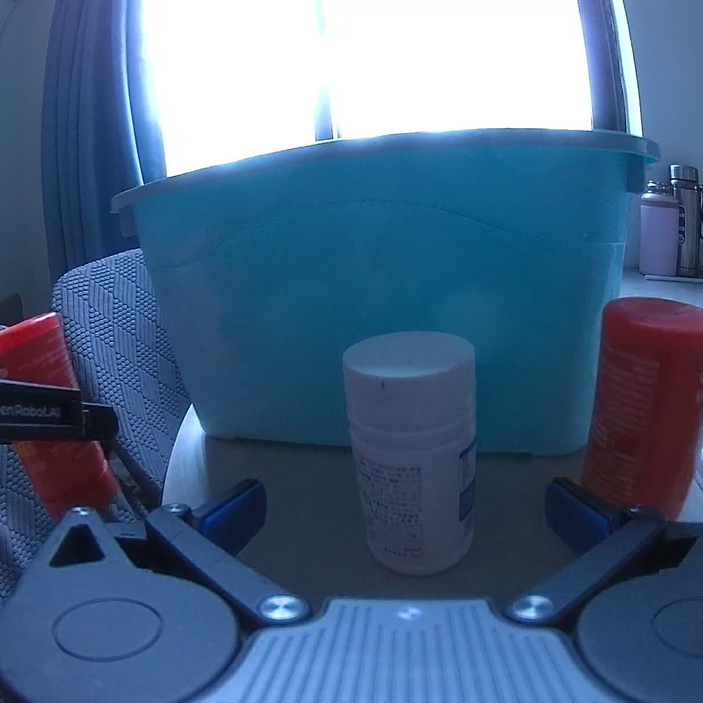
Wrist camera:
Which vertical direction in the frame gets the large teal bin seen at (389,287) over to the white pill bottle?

Down

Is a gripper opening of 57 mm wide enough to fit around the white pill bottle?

Yes

